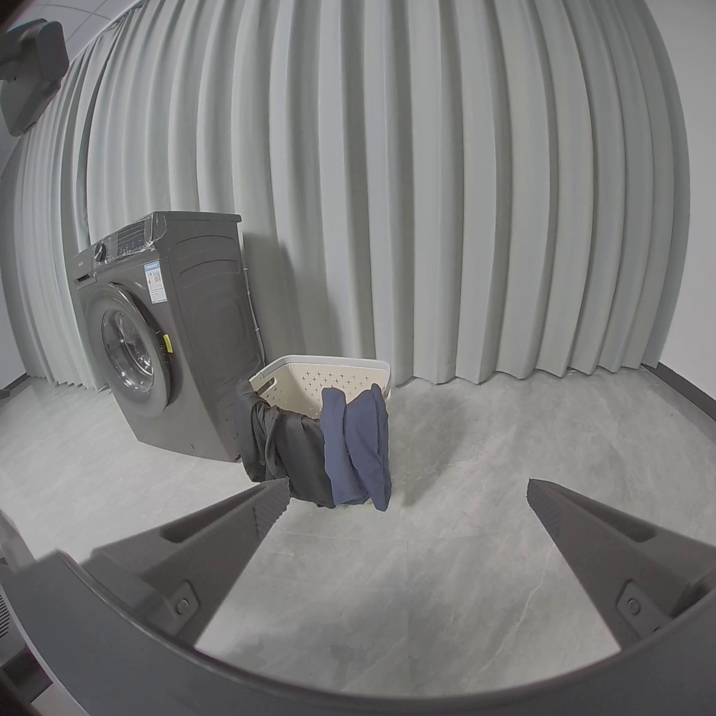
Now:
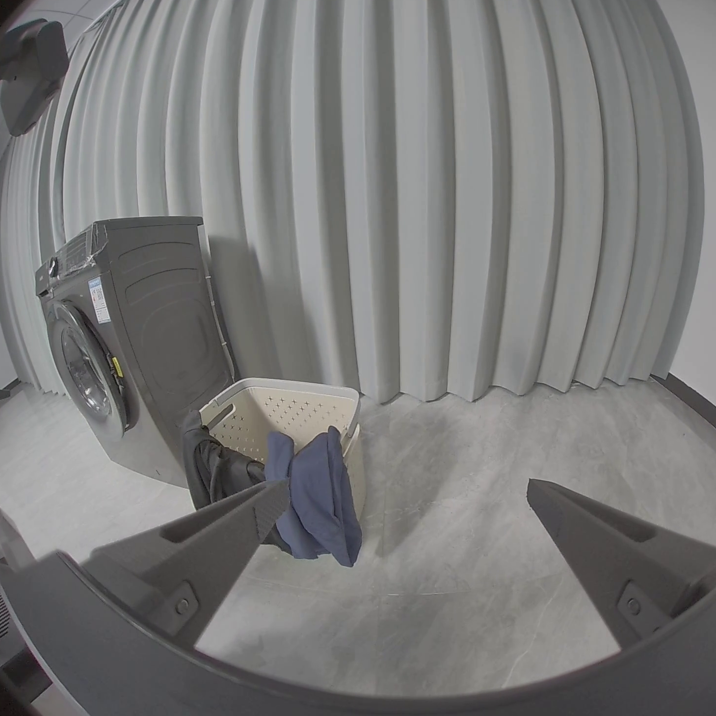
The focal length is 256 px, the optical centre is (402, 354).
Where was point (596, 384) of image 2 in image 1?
[590, 370]
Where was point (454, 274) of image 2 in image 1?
[463, 270]
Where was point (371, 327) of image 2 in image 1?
[390, 315]
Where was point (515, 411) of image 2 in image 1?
[516, 392]
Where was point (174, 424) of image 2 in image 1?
[214, 398]
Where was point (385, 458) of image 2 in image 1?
[404, 430]
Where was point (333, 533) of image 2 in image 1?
[375, 470]
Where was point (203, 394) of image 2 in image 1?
[238, 375]
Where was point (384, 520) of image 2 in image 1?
[407, 479]
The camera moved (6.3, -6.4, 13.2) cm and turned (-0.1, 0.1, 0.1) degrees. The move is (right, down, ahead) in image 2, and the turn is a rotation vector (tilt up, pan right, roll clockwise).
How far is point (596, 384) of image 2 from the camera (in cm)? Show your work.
In image 1: (590, 370)
Lens distortion: too large to triangulate
Depth ≈ 108.4 cm
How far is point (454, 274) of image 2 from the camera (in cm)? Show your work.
In image 1: (463, 270)
Lens distortion: small
Corrected for the turn = (463, 270) rotated by (0.1, -0.1, -0.1) degrees = (462, 269)
Shift in x = 462 − 454 = 8 px, too small to triangulate
Depth ≈ 93.6 cm
